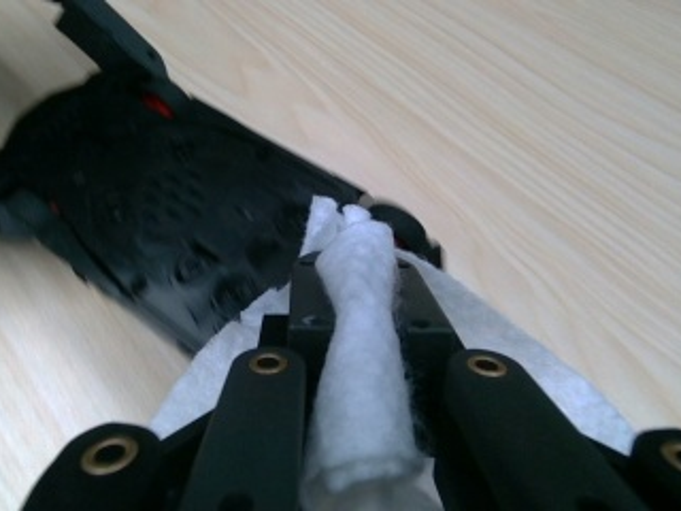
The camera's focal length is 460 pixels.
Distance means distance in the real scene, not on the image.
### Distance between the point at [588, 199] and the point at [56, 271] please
About 0.208m.

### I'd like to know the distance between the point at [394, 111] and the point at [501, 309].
About 0.103m.

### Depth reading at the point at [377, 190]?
About 0.187m.

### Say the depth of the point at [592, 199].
About 0.202m.

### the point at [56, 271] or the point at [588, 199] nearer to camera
The point at [56, 271].

